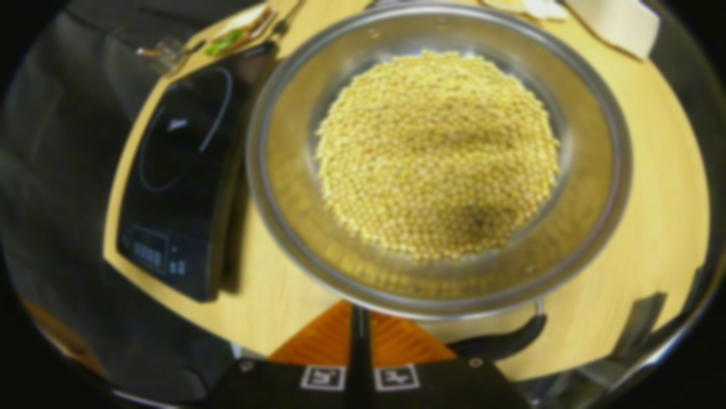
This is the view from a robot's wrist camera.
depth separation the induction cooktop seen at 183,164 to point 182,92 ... 4.3cm
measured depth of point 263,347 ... 20.0cm
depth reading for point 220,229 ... 19.3cm
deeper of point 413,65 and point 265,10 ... Point 265,10
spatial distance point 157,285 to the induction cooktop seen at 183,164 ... 20.8cm
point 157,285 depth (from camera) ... 24.8cm
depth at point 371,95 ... 20.5cm
